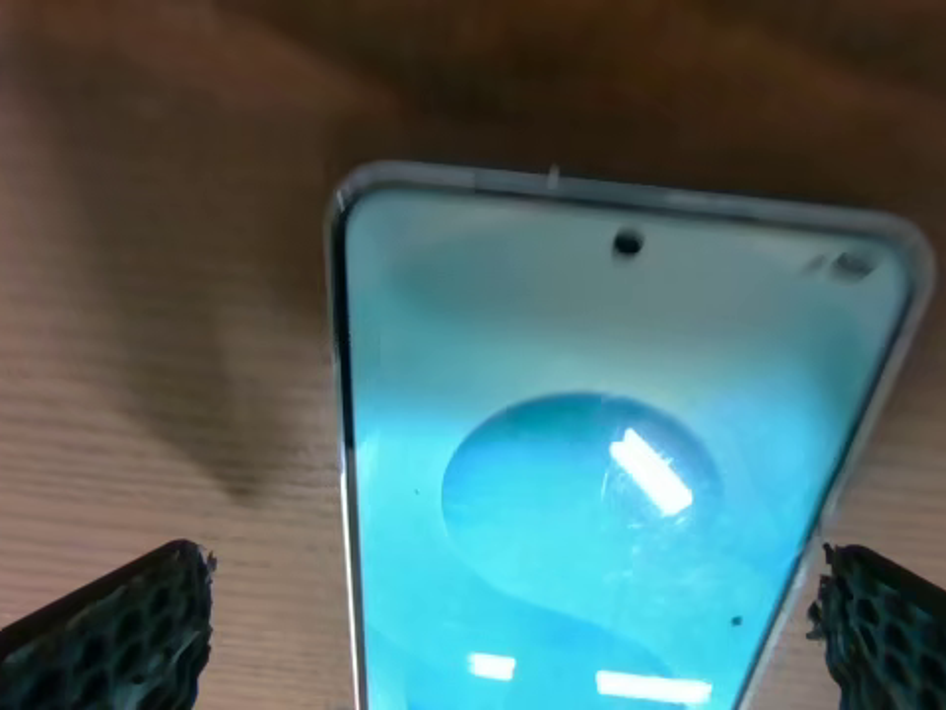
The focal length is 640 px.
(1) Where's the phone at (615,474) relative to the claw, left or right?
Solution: right
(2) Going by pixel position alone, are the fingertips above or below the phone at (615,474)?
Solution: below
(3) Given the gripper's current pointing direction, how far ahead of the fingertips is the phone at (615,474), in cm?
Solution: 0.7
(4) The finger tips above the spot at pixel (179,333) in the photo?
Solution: no
